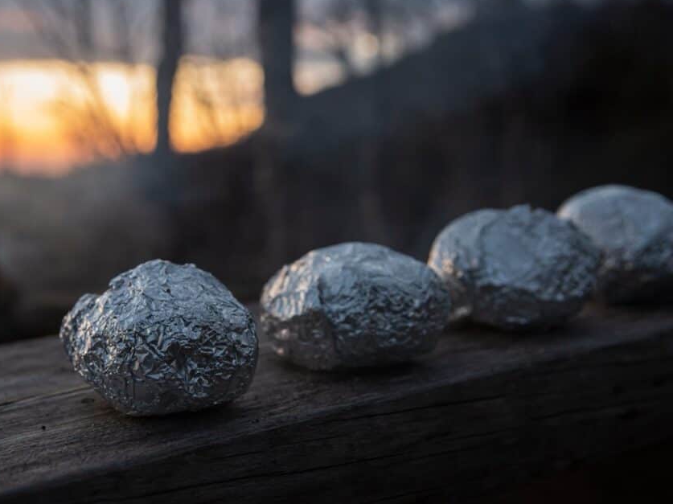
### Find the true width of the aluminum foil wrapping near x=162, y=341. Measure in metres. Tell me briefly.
Maybe 0.090 m.

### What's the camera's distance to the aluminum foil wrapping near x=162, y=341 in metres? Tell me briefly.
Somewhere near 0.515 m.

